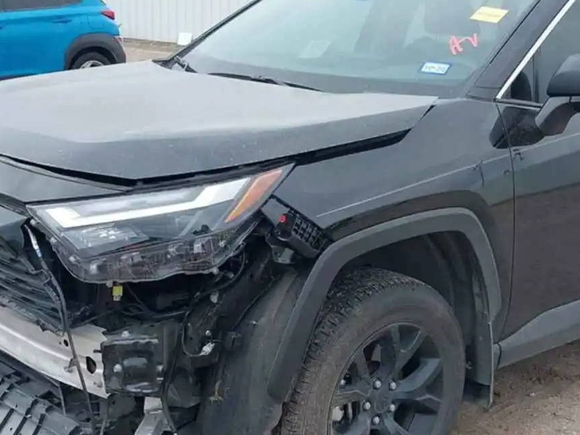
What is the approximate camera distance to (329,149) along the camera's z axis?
10.4 feet

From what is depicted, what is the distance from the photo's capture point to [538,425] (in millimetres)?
4254

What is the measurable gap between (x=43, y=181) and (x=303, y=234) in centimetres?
74

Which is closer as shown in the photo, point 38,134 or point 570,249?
point 38,134

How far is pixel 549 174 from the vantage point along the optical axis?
12.3ft

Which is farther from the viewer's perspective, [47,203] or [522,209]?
[522,209]

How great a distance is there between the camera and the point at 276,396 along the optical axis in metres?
3.03

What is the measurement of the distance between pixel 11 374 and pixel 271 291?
40.0 inches

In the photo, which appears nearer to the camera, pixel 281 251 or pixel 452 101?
pixel 281 251

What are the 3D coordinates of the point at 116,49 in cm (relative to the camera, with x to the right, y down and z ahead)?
(-205, -198, 1274)

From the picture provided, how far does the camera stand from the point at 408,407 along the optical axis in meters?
3.54

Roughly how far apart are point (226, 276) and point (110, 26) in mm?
10206

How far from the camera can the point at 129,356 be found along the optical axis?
286 centimetres

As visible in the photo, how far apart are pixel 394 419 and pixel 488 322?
0.49 m

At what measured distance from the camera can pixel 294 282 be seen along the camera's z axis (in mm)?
3045

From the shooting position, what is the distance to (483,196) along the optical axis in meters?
3.53

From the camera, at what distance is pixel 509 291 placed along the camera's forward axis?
3731 millimetres

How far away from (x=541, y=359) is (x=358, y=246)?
213 centimetres

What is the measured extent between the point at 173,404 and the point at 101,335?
0.30 m

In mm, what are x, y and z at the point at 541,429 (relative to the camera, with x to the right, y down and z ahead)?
(1017, 858, 4215)

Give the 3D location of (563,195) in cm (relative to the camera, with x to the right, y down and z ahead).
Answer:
(99, -8, 382)
